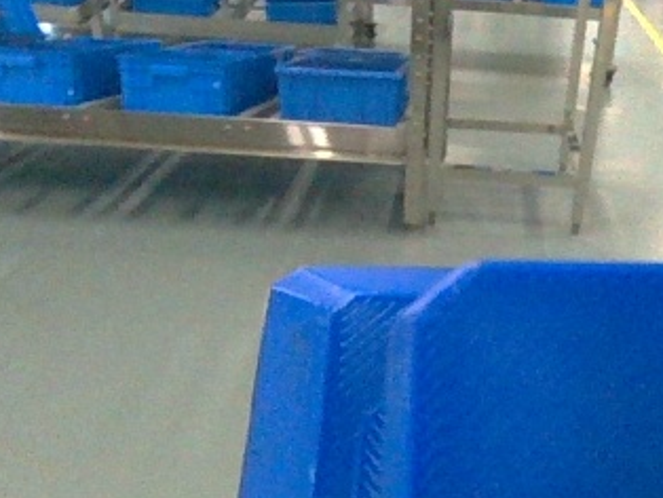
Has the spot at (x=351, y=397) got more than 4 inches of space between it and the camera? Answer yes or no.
no

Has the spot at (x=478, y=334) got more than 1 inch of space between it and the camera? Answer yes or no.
yes

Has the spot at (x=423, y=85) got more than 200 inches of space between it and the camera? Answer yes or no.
no

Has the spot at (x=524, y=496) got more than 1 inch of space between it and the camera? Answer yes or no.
yes

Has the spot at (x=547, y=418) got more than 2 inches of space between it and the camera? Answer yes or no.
yes

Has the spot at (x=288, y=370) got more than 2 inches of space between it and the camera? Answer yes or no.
yes

